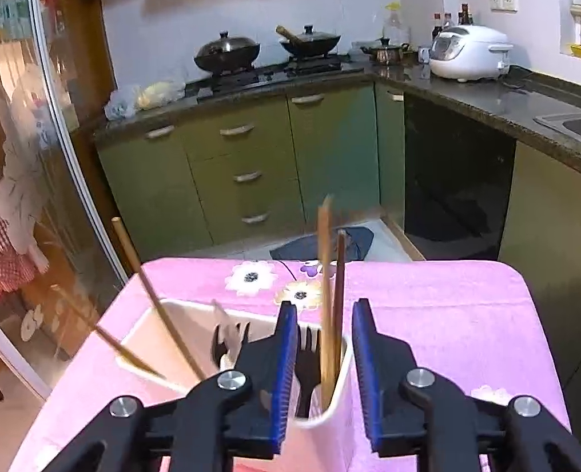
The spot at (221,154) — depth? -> Its depth is about 4.9 feet.
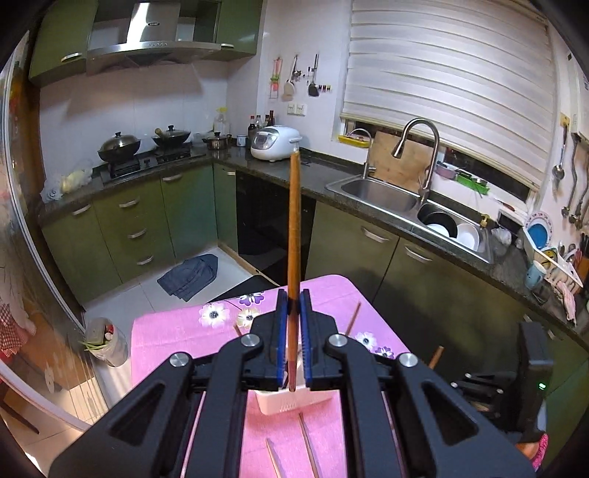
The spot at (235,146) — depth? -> Its depth is about 5.8 feet.
